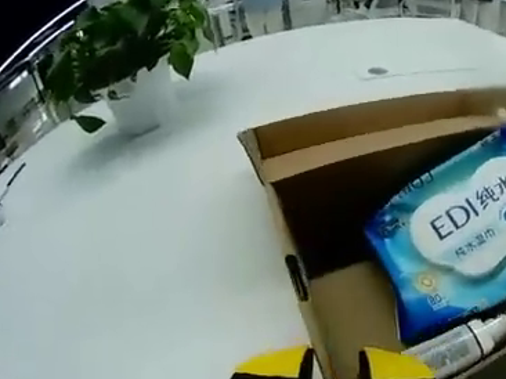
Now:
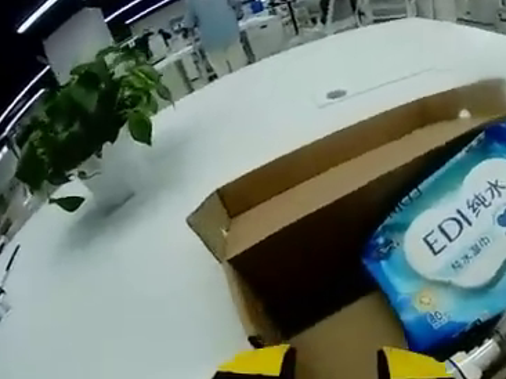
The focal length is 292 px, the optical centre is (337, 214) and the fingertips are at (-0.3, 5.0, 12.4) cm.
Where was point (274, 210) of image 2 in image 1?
[308, 155]
